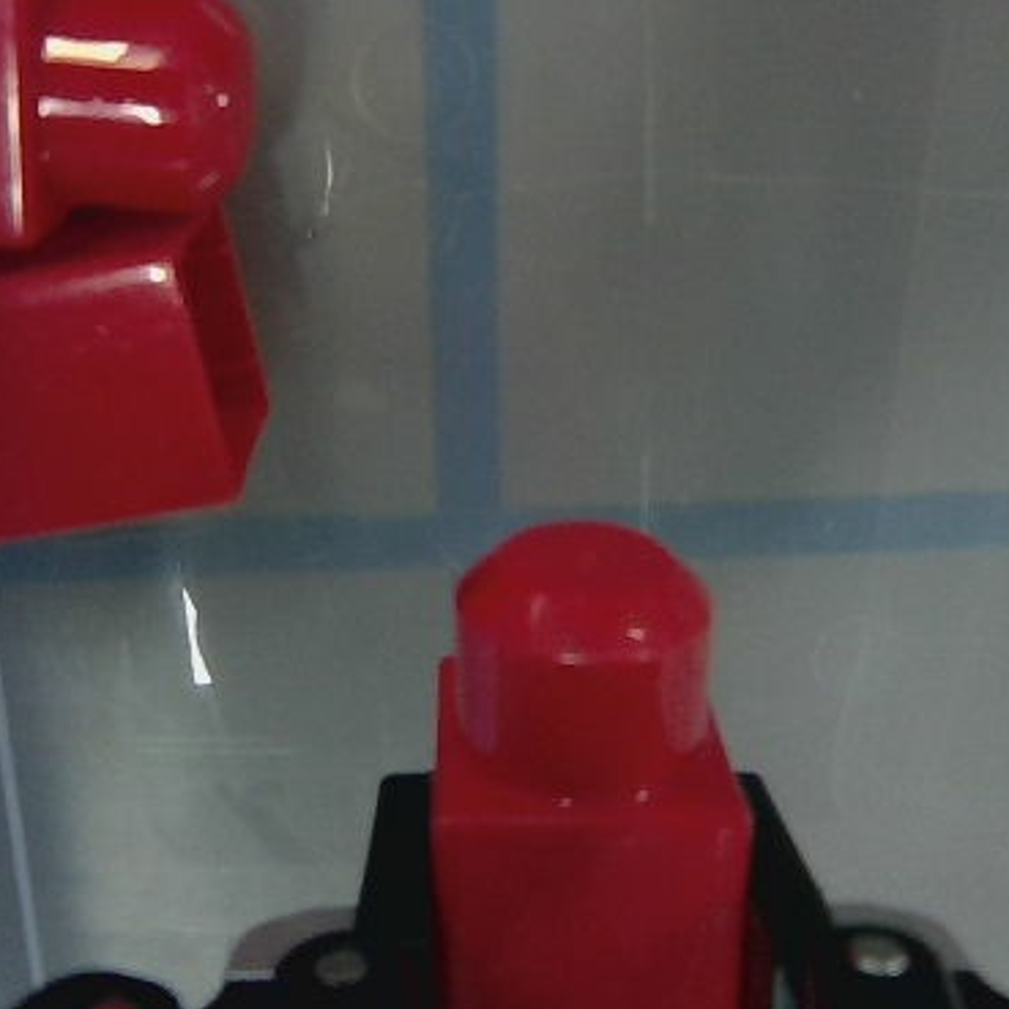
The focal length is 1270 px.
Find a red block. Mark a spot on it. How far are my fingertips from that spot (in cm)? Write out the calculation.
Where the fingertips would meet: at (570, 851), depth ~ 16.0 cm
Red block: at (589, 829), depth ~ 12.3 cm
Forward = object depth - fingertip depth = 12.3 - 16.0 = -3.7 cm
Right of the fingertips ~ -0.1 cm
Down from the fingertips ~ -1.5 cm
Distance = sqrt(forward**2 + right**2 + down**2) = sqrt((-3.7)**2 + (-0.1)**2 + (-1.5)**2) = 4.0 cm
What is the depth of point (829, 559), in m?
0.20
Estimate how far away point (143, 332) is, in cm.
14.0
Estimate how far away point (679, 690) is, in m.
0.13
